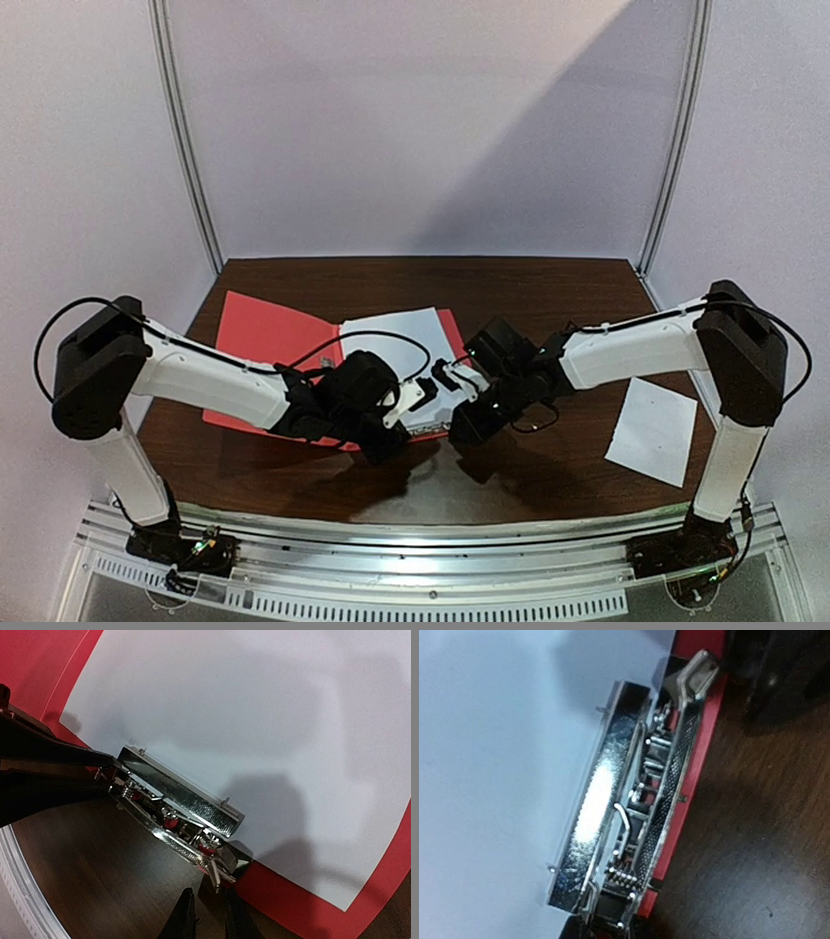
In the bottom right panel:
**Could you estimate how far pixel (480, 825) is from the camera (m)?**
0.106 m

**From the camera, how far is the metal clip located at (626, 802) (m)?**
0.103 m

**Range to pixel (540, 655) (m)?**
0.112 m

